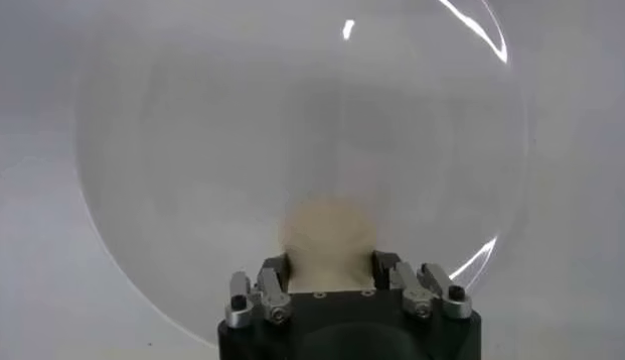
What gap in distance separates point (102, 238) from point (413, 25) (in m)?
0.27

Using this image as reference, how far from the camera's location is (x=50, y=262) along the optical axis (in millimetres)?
217

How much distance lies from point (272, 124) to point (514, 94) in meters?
0.20

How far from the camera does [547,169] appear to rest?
282 mm

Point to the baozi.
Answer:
(329, 239)

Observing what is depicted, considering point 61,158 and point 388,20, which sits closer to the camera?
point 61,158

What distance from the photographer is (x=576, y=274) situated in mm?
285

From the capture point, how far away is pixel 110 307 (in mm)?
223

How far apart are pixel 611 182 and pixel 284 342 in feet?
1.08

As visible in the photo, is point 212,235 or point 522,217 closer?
point 212,235

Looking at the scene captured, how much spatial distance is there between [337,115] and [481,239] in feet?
0.50

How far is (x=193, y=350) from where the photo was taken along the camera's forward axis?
23.1 centimetres

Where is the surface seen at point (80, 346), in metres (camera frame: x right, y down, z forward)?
(-0.158, 0.112, 0.221)

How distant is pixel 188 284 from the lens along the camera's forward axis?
0.744ft

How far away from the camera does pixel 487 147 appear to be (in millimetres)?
265

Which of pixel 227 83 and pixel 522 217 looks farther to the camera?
pixel 522 217

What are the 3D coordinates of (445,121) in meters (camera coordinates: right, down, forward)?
(0.104, -0.046, 0.260)

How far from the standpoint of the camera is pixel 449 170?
26.1 centimetres
